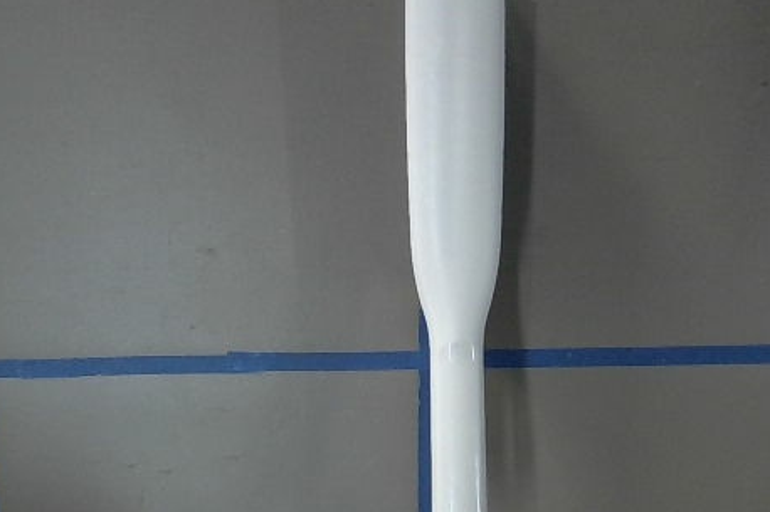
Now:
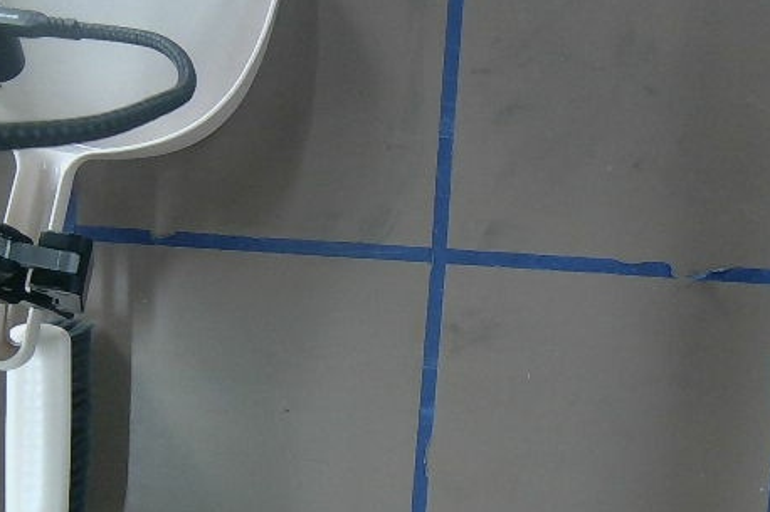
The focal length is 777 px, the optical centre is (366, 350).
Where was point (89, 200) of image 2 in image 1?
out of view
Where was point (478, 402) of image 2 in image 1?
out of view
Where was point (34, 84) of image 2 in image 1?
out of view
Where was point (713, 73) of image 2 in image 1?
out of view
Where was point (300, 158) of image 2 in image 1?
out of view
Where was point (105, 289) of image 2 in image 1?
out of view
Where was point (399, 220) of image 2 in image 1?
out of view
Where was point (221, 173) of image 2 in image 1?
out of view
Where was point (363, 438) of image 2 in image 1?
out of view
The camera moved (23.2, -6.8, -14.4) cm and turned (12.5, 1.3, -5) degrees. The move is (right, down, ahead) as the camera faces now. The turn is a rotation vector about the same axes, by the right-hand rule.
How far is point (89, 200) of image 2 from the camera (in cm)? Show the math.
Same point in image 1: out of view, so can't triangulate
Depth by eye ≈ 50.8 cm
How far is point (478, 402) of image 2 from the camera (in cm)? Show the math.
Same point in image 1: out of view, so can't triangulate
Depth by eye ≈ 51.5 cm
